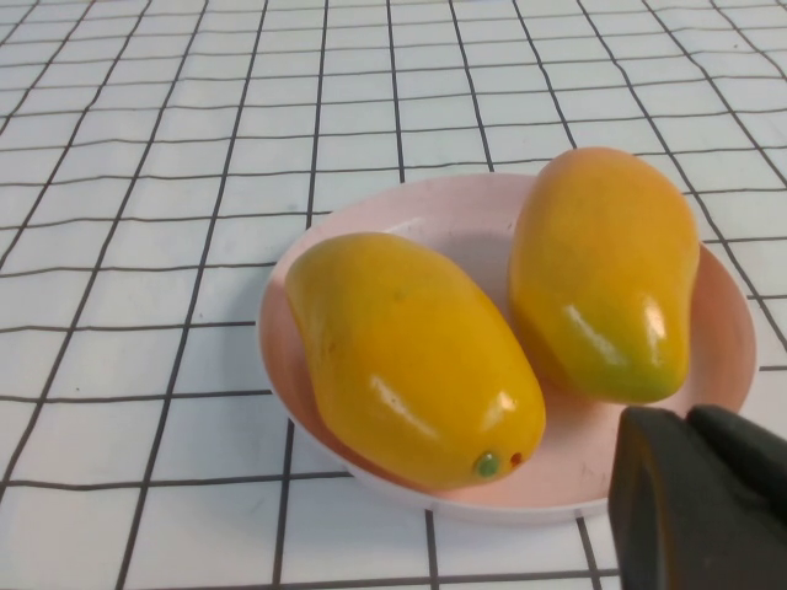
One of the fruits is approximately 0.064 m in width.
